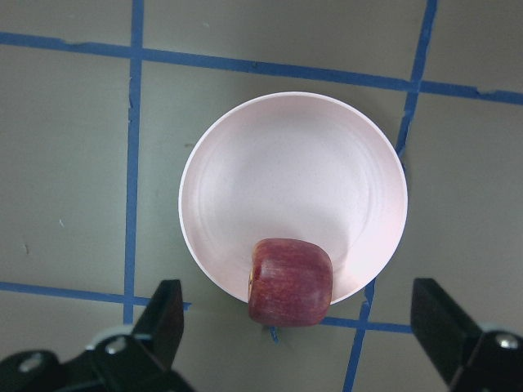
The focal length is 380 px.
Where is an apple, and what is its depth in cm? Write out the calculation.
Location: (290, 282)
Endpoints: (290, 238), (290, 327)
Size in the image = 327 - 238 = 89 px
True size: about 7.1 cm
Distance from the camera = focal length * true size / size in the image = 380 * 7.1 / 89 = 30.3 cm
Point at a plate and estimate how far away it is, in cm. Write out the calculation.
Location: (286, 163)
Endpoints: (179, 195), (407, 199)
Size in the image = sqrt((407 - 179)^2 + (199 - 195)^2) = 228 px
True size: about 19.4 cm
Distance from the camera = focal length * true size / size in the image = 380 * 19.4 / 228 = 32.3 cm
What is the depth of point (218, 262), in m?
0.356
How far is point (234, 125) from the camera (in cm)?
31.8
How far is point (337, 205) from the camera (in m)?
0.353
